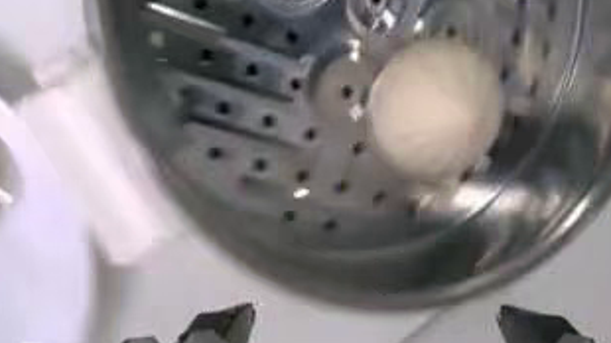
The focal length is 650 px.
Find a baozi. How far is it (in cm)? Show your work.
Pixel: (432, 109)
Endpoints: (435, 38), (435, 186)
Size in pixels = 186 - 38 = 148 px
Physical size ≈ 8.1 cm
Depth = focal length * physical size / size in pixels = 650 * 8.1 / 148 = 35.6 cm
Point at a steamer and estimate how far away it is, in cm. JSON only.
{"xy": [381, 18], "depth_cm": 35.3}
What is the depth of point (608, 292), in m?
0.522
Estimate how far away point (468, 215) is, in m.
0.386
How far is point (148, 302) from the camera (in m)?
0.479
